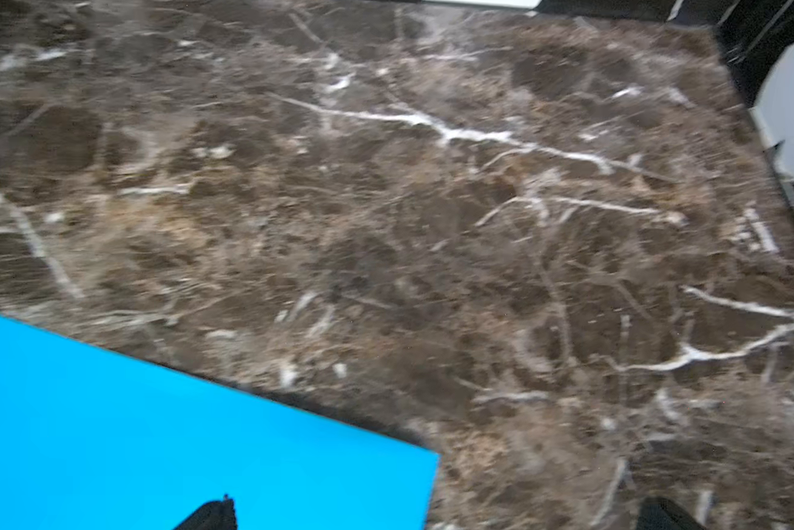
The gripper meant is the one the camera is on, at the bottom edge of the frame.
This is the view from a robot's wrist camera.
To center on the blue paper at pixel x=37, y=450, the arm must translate left.
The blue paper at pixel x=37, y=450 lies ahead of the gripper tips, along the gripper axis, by 8.8 centimetres.
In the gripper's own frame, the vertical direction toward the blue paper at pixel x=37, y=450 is down.
